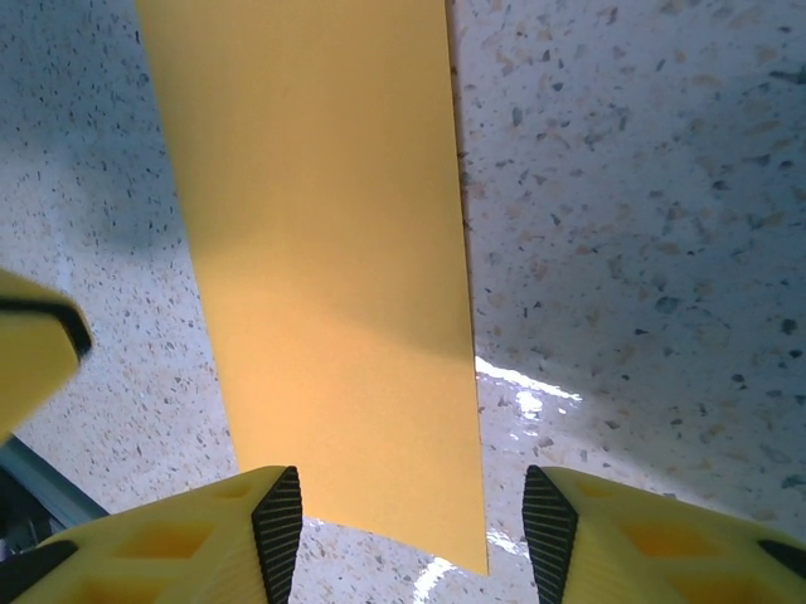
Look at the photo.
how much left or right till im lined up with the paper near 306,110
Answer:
left 26mm
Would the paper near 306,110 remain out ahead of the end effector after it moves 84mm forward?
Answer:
no
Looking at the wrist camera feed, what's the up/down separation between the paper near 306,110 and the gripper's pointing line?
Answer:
up 62mm
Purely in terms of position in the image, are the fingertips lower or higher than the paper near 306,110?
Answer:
lower
